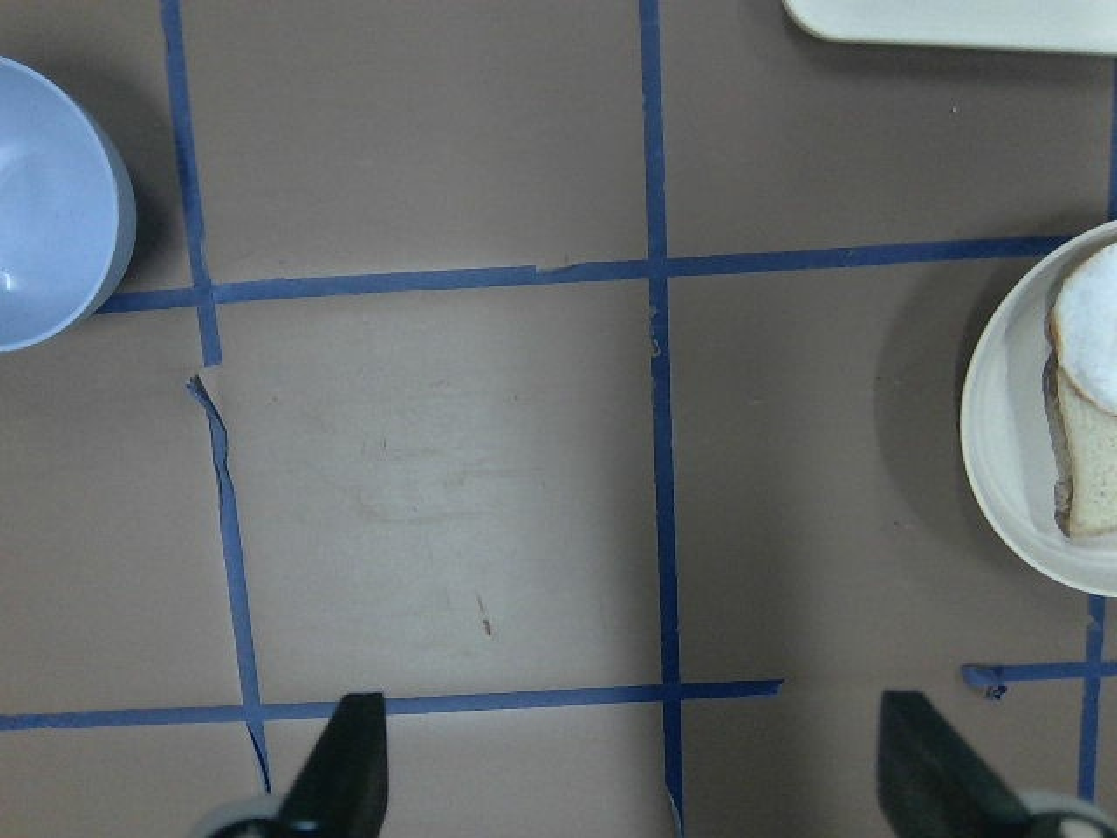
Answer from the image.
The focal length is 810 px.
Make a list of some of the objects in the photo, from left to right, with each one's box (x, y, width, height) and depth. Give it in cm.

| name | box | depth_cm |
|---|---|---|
| light blue bowl | [0, 58, 136, 293] | 41.5 |
| white plate | [960, 222, 157, 373] | 43.3 |
| bread slice | [1044, 354, 73, 185] | 41.8 |

